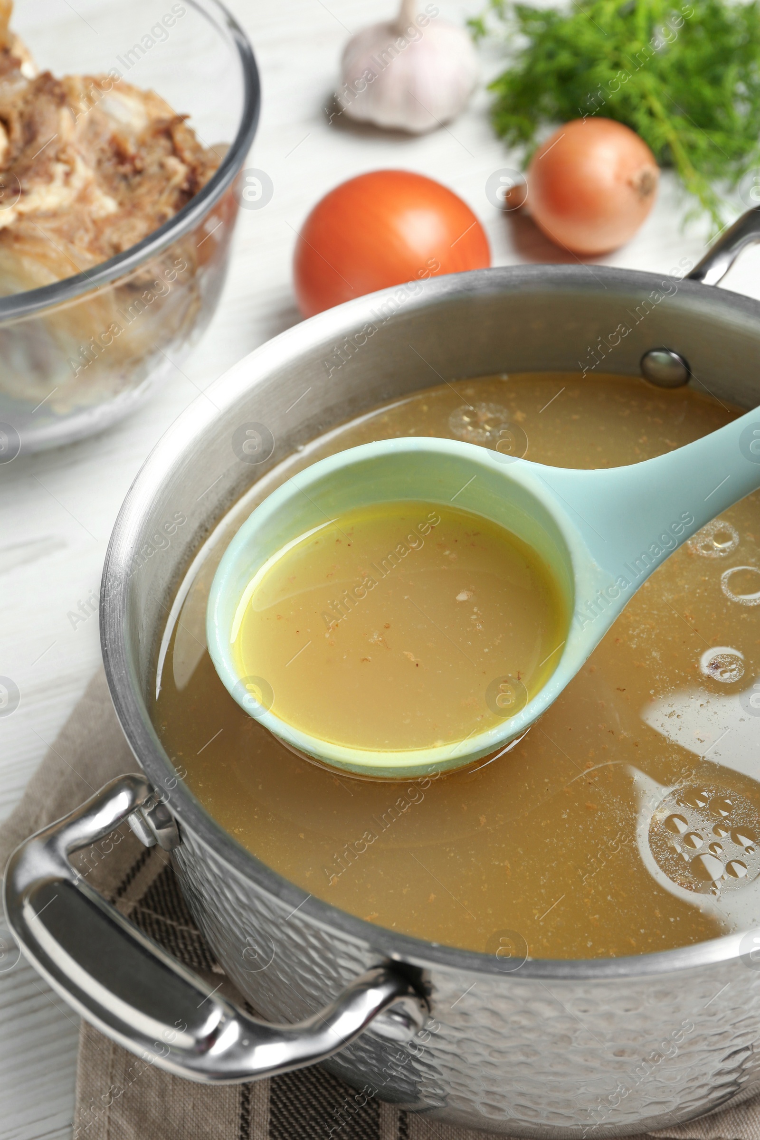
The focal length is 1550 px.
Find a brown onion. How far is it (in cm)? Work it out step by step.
Location: (592, 185)
Opposite edges: (561, 244), (622, 124)
Size in the image = √((622 - 561)² + (244 - 124)²) = 135 px
Real size ≈ 6.3 cm
Distance = focal length × real size / size in the image = 1550 × 6.3 / 135 = 72.3 cm
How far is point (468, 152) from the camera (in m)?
0.80
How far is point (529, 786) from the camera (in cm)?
51.9
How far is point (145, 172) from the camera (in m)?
0.69
